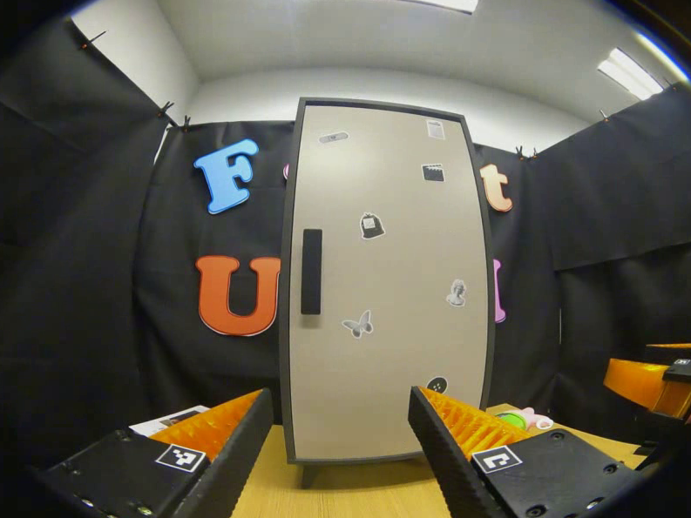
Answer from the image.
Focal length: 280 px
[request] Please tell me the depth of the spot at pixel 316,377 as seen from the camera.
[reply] 392 millimetres
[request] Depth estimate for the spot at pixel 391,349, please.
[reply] 412 millimetres
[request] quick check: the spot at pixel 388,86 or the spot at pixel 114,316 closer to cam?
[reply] the spot at pixel 114,316
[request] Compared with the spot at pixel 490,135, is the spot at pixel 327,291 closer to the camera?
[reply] yes
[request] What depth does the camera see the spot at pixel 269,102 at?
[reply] 1210 millimetres
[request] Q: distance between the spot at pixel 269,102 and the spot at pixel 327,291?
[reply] 1323 millimetres
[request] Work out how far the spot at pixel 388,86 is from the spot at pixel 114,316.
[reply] 1761 millimetres
